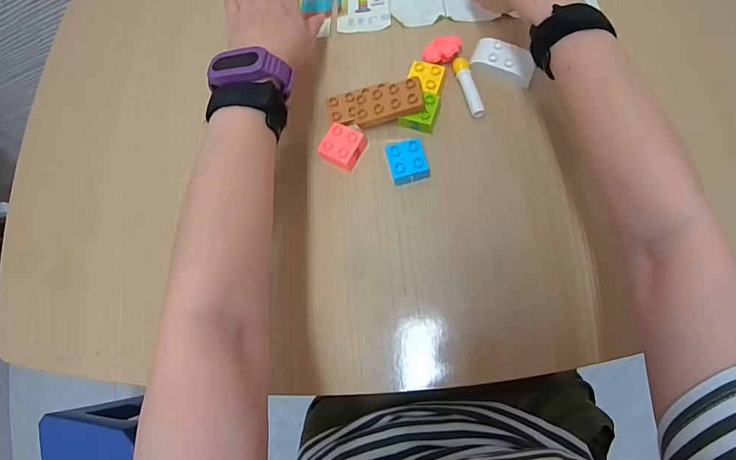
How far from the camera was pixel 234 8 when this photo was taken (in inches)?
15.16

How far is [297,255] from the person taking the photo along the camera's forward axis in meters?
0.400

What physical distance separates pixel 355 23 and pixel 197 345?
0.368 meters

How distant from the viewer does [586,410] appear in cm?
40.5

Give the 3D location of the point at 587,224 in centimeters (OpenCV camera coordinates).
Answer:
(18.9, -0.1, 36.4)

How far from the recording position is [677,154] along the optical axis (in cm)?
21.7

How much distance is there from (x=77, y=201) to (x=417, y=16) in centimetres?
44.2

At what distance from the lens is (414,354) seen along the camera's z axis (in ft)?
1.182

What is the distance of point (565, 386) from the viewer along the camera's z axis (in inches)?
16.77

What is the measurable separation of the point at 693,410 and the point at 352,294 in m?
0.275

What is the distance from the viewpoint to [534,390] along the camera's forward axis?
0.418m

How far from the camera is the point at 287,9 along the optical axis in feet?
1.227

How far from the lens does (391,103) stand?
0.389 m

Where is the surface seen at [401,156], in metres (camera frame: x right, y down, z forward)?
(0.029, -0.062, 0.385)

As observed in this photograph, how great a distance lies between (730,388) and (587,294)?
19.2 cm

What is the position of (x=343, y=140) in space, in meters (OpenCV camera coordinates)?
(-0.021, -0.079, 0.399)
